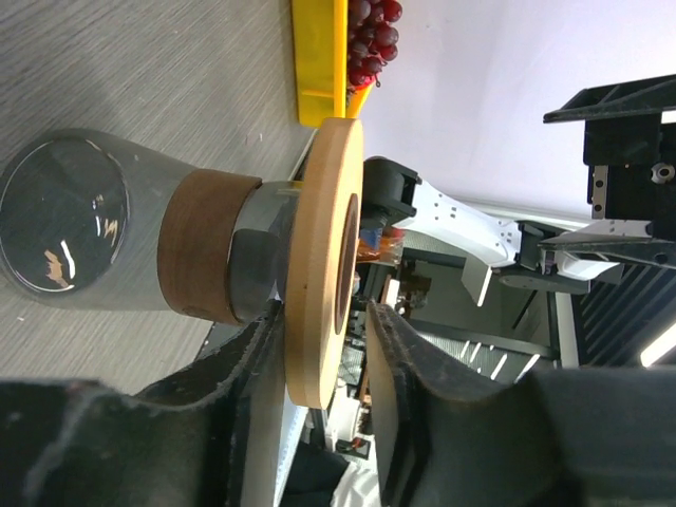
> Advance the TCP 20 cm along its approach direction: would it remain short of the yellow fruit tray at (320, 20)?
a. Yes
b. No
a. Yes
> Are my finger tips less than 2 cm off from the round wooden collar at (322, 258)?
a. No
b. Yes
a. No
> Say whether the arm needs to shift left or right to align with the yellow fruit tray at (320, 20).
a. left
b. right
a. left
